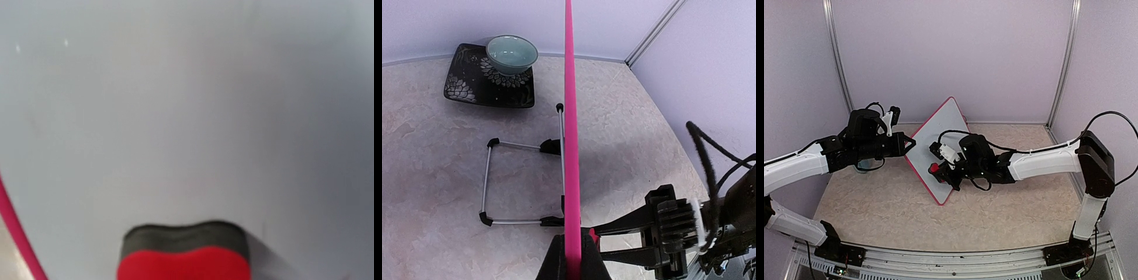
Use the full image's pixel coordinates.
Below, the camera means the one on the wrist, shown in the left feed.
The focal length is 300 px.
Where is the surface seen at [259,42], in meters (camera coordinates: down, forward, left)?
(-0.023, 0.068, -0.018)

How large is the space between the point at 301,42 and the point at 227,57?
0.018 meters

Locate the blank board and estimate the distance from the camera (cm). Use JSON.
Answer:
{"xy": [187, 100], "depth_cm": 7.5}

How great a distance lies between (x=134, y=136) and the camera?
0.263 ft

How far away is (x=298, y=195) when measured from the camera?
0.088 metres

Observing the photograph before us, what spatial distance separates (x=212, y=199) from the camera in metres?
0.090

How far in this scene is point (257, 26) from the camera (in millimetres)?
66

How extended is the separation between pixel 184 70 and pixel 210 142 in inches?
0.85

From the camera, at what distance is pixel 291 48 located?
0.222 ft

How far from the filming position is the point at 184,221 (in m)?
0.093

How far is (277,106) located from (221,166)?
0.077 ft

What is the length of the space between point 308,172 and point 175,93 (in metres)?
0.046

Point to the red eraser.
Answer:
(185, 262)

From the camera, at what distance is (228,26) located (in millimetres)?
66

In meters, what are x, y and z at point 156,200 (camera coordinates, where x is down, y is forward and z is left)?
(0.018, 0.090, 0.008)

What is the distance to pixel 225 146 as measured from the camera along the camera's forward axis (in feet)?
0.269
